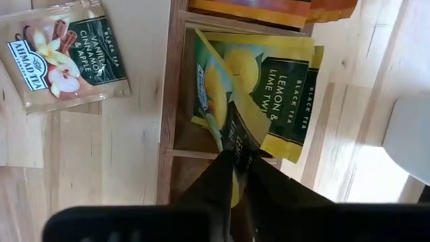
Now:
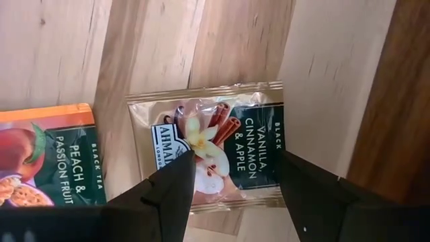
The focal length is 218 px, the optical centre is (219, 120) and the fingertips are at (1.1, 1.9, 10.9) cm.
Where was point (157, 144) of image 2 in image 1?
[16, 57]
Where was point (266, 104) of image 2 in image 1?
[93, 18]
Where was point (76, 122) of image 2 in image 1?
out of view
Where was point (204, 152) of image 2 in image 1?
[55, 60]
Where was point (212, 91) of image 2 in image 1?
[49, 11]
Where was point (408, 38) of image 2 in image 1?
out of view
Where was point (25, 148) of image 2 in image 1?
out of view
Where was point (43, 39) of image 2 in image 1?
out of view
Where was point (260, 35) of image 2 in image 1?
out of view
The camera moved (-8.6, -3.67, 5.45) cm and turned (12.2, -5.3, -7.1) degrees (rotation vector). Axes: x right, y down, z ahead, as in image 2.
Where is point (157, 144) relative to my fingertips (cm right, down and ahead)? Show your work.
Match in image 1: (16, 57)
Lens distortion: small
Without the rotation = (16, 57) rotated by (-12.2, 5.3, 7.1) degrees = (64, 87)
Shift in x = 64 - 157 = -93 px
Pixels from centre = 64 - 219 = -155 px
Depth = (focal length * move right - pixels from centre * move ahead) / shift = (218 * (-8.6) - (-155) * 5.45) / (-93) = (-1874.8 - (-844.75)) / (-93) = -1030.05 / (-93) = 11.1 cm
Right of the camera = (x - centre x) * depth / focal length = (157 - 219) * 11.1 / 218 = -3.2 cm
Down from the camera = (y - centre y) * depth / focal length = (144 - 120) * 11.1 / 218 = 1.2 cm
From the fingertips = (right, down, depth) - fingertips = (-3.2, 1.2, 11.1) - (1.1, 1.9, 10.9) = (-4.3, -0.7, 0.2) cm
Between the fingers? maybe
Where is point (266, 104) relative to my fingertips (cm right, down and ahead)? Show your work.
Match in image 1: (93, 18)
Lens distortion: small
Without the rotation = (93, 18) rotated by (-12.2, 5.3, 7.1) degrees = (136, 62)
Shift in x = 136 - 266 = -130 px
Pixels from centre = 136 - 219 = -83 px
Depth = (focal length * move right - pixels from centre * move ahead) / shift = (218 * (-8.6) - (-83) * 5.45) / (-130) = (-1874.8 - (-452.35)) / (-130) = -1422.45 / (-130) = 10.9 cm
Right of the camera = (x - centre x) * depth / focal length = (266 - 219) * 10.9 / 218 = 2.4 cm
Down from the camera = (y - centre y) * depth / focal length = (104 - 120) * 10.9 / 218 = -0.8 cm
From the fingertips = (right, down, depth) - fingertips = (2.4, -0.8, 10.9) - (1.1, 1.9, 10.9) = (1.3, -2.7, 0.0) cm
Between the fingers? no
